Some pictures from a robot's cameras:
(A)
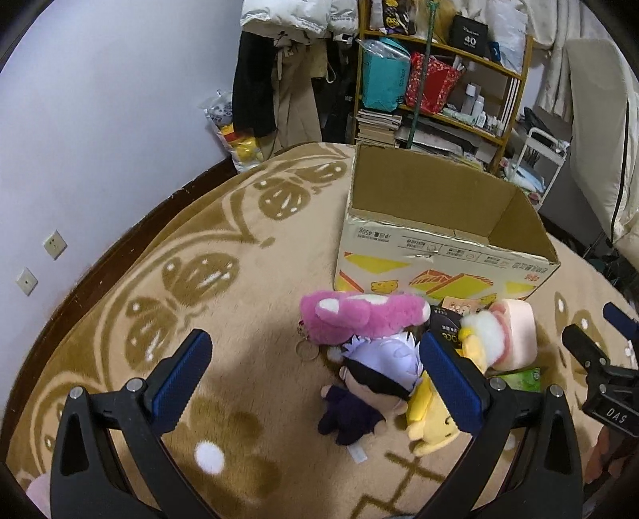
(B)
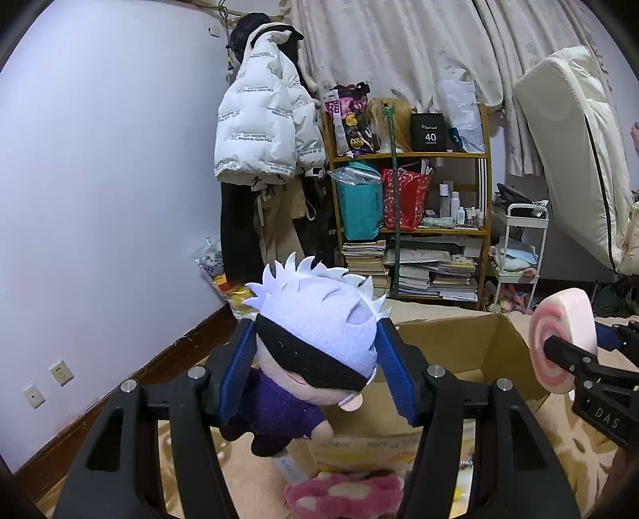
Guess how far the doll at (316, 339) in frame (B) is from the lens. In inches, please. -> 3.8
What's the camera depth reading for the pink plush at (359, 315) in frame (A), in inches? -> 7.8
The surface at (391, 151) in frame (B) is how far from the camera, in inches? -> 35.5
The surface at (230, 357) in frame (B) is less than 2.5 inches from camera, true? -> no
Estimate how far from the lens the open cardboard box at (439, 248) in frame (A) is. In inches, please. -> 7.2
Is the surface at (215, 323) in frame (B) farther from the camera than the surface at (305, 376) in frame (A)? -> yes
